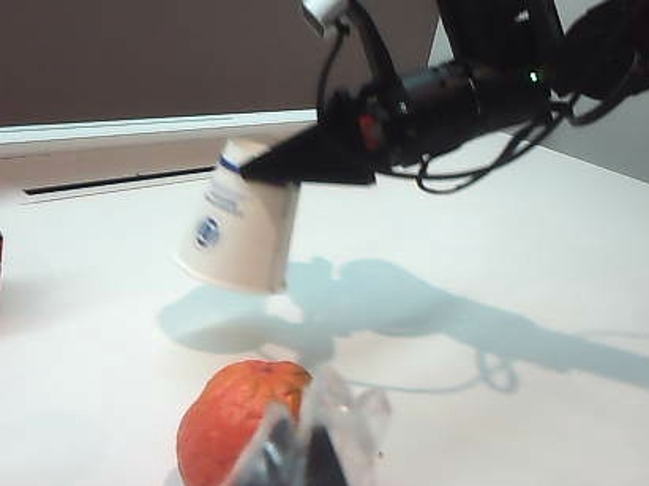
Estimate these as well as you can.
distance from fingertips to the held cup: 36.0 cm
